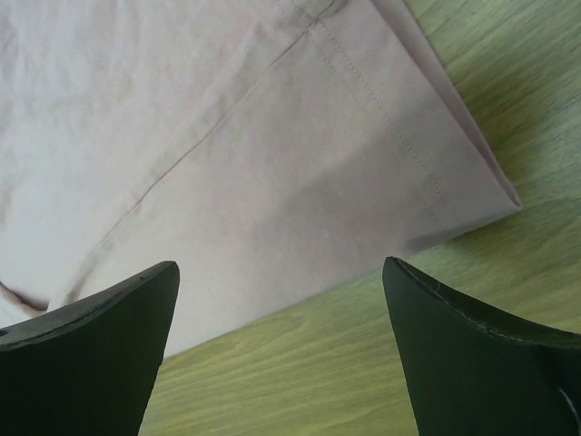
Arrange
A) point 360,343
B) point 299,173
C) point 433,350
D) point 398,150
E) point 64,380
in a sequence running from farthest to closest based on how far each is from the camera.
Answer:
1. point 360,343
2. point 299,173
3. point 398,150
4. point 433,350
5. point 64,380

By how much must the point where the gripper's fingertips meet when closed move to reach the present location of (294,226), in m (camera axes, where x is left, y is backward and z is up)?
(-0.006, -0.043, 0.016)

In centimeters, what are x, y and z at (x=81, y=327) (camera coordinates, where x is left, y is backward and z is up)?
(4.8, -8.1, -2.4)

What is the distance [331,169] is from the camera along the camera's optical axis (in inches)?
6.63

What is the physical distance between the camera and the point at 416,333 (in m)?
0.111

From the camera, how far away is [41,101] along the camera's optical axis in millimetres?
254

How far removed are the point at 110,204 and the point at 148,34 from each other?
0.129 m

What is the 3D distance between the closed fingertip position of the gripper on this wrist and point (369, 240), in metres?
0.051

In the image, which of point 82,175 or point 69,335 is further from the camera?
point 82,175

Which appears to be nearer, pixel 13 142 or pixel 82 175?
pixel 82 175

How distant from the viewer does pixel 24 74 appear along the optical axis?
0.250 meters

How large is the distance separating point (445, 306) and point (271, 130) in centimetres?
11.7

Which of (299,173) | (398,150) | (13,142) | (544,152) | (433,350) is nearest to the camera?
(433,350)

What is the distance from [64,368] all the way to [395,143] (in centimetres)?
13.4

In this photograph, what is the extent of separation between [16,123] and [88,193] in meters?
0.084

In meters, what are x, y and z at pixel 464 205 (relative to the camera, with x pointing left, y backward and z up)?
(-0.071, -0.147, 0.006)

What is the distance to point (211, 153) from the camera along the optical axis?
199 millimetres

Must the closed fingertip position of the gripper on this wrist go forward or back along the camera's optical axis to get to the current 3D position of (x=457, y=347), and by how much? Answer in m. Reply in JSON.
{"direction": "back", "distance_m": 0.066}

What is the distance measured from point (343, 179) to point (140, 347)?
4.27 inches

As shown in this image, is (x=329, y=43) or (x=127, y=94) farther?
(x=127, y=94)

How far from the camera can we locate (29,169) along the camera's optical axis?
0.982 ft

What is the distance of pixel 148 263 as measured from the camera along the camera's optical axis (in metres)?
0.271

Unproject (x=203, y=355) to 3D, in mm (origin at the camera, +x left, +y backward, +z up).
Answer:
(72, -290, -110)

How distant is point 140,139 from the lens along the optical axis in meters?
0.221

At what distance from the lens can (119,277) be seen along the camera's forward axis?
0.983 feet

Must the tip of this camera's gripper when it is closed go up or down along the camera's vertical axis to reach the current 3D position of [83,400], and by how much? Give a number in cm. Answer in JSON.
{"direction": "down", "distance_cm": 2.2}

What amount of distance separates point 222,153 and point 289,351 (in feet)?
0.444
